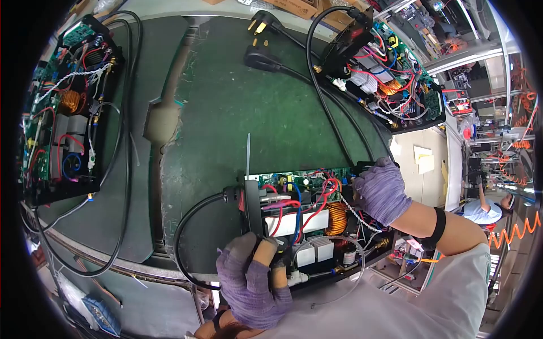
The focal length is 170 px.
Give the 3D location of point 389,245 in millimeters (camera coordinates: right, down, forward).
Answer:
(236, 167, 299)

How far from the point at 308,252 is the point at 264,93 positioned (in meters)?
0.311

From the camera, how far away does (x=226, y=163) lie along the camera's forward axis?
0.302 m

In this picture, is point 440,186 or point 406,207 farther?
point 440,186

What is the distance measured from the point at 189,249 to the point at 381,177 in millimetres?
370

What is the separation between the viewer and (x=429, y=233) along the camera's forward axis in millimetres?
196

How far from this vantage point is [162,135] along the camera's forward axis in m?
0.320

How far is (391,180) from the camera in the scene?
0.812 feet

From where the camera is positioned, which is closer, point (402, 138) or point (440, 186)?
point (402, 138)

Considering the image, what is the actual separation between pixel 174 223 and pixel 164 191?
63mm

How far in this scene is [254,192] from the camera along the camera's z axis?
0.633 ft

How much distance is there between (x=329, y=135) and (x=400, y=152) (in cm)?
46.8

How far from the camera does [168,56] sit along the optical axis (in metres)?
0.255

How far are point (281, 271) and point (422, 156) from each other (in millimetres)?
953

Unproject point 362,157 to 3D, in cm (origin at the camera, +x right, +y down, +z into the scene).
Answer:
(20.9, -3.2, 41.5)

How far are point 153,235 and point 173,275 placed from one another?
0.317 feet

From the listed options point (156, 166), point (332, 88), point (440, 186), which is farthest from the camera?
point (440, 186)

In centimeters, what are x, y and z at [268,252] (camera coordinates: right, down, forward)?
(-1.4, 9.1, 17.5)

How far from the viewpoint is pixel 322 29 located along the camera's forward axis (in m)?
0.395

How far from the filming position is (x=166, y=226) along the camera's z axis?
0.264 meters

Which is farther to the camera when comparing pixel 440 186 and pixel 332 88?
pixel 440 186

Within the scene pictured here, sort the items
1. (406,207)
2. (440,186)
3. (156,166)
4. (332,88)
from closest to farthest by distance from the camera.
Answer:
(406,207), (156,166), (332,88), (440,186)

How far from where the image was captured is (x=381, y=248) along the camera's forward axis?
302 mm
